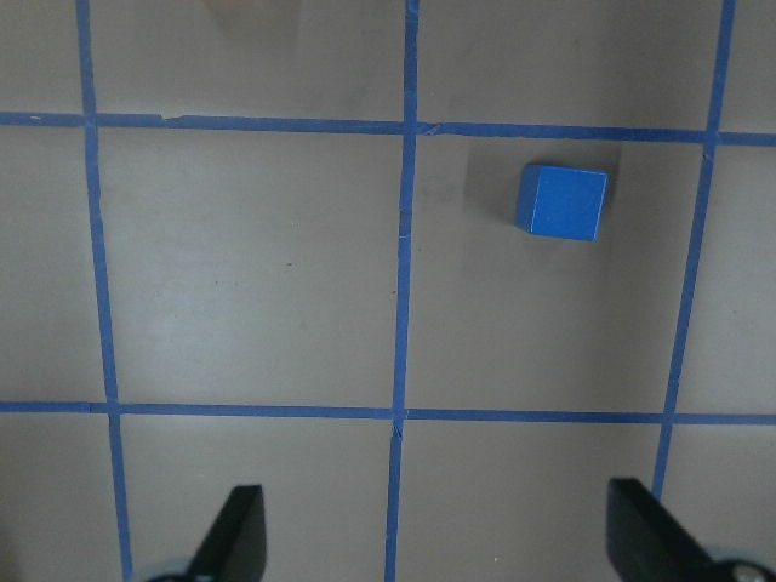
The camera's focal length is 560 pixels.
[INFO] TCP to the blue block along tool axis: 25.6 centimetres
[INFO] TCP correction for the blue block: right: 11.0 centimetres / up: 9.6 centimetres
